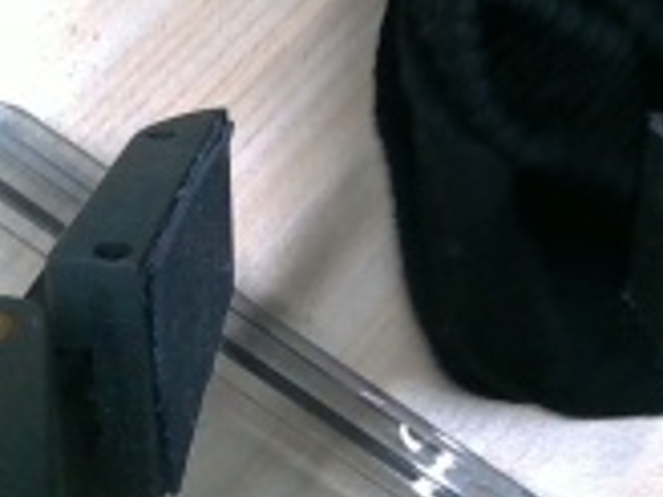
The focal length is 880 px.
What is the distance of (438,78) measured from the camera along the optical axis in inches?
4.87

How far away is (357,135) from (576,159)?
0.04m

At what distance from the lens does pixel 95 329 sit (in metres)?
0.07

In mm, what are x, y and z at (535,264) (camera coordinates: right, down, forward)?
(29, 2, 125)

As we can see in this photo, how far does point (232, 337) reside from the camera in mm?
132

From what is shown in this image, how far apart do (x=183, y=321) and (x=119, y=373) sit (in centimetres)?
1.1

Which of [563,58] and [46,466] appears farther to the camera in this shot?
[563,58]

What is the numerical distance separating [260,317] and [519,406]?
4.3 centimetres

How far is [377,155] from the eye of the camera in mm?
140

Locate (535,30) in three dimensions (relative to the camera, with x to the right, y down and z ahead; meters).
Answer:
(0.029, -0.031, 0.122)

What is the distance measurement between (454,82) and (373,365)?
4.4cm

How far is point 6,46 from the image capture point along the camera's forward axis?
131 mm

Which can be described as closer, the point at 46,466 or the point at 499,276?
the point at 46,466

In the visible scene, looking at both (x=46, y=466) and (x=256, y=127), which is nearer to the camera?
(x=46, y=466)

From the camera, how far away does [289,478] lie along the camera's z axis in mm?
131

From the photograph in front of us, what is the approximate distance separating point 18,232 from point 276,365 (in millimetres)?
42

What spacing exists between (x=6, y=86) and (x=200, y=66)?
1.13 inches

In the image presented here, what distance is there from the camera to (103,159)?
13.1 centimetres

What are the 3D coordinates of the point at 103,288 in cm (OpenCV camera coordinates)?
(-1.9, 0.3, 7.3)

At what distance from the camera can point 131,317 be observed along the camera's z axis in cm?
7.4

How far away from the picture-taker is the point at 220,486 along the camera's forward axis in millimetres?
128
